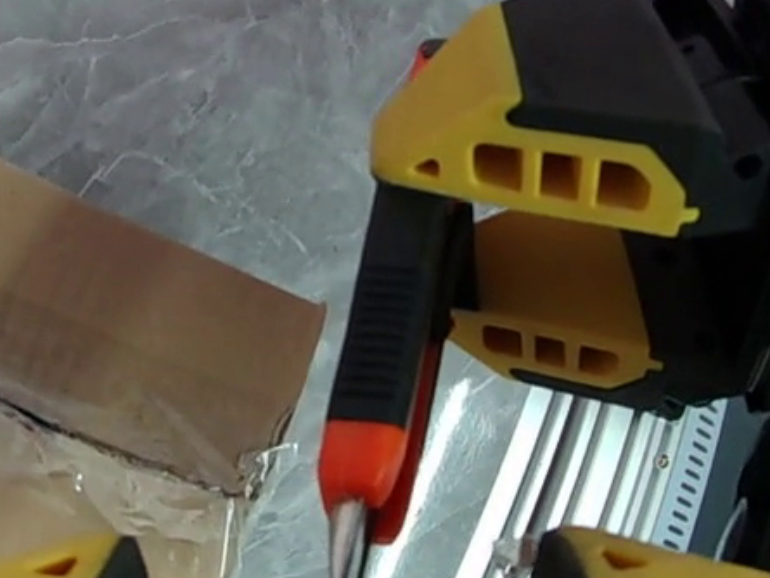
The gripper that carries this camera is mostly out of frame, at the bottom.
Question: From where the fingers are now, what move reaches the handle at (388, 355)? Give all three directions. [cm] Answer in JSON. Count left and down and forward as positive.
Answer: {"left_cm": -0.5, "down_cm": -0.6, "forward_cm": 3.8}

